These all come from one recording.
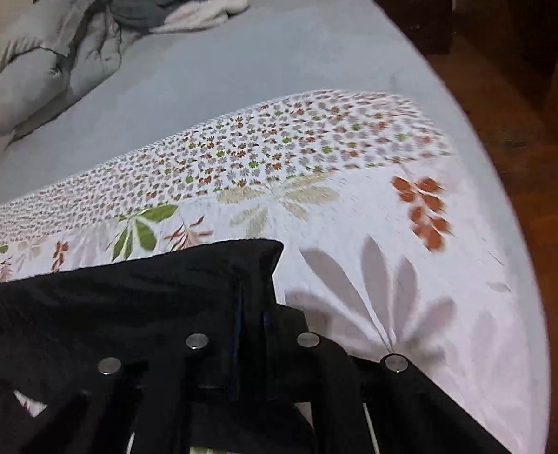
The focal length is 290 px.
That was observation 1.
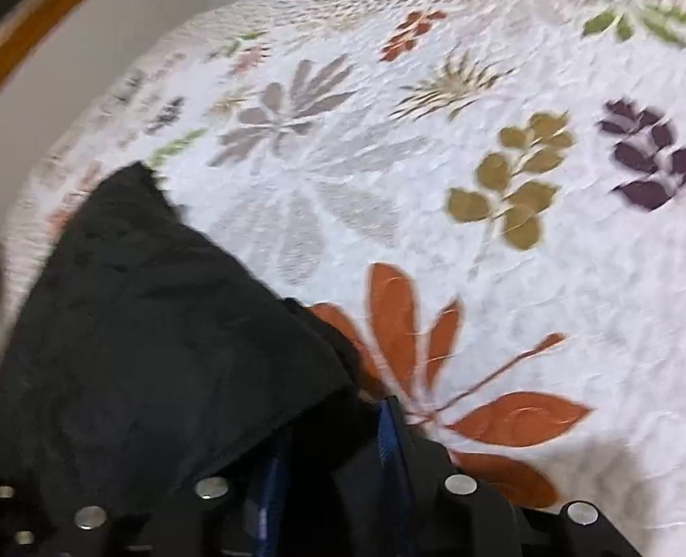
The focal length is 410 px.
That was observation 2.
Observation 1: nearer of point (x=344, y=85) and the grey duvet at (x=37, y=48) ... Point (x=344, y=85).
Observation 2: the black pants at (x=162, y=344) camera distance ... 0.13m.
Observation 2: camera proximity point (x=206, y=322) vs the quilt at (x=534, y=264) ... Point (x=206, y=322).
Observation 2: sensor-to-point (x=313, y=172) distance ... 0.29m.
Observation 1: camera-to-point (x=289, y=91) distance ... 0.45m.
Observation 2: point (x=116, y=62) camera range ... 1.29m.
